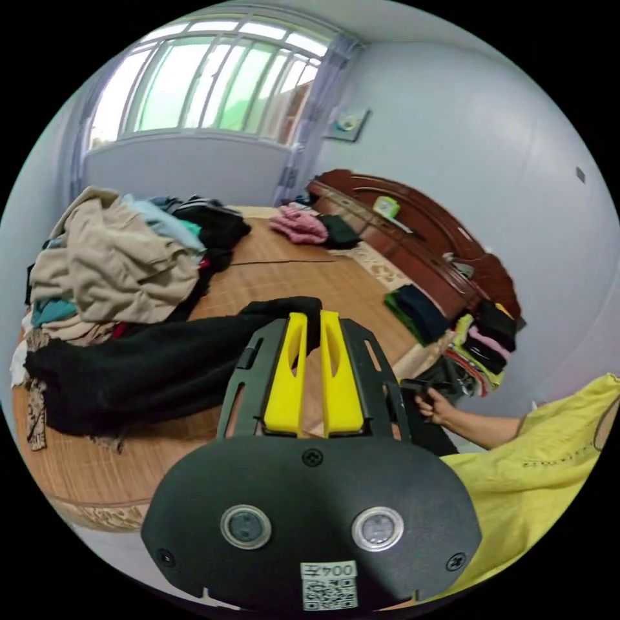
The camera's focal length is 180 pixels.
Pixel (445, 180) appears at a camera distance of 40.6 in.
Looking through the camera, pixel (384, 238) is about 55.9 in away.
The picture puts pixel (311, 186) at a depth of 78.3 in.
